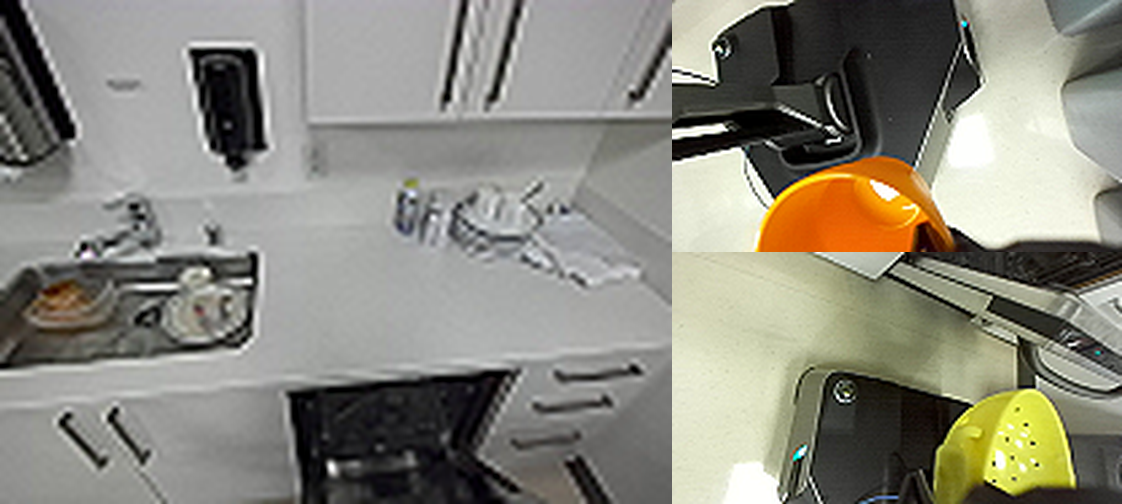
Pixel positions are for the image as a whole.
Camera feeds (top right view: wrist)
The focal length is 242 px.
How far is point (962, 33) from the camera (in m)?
0.43
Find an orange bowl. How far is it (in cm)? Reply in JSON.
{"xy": [852, 210], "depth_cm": 18.0}
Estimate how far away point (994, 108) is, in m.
0.70
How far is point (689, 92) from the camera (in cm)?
26.2
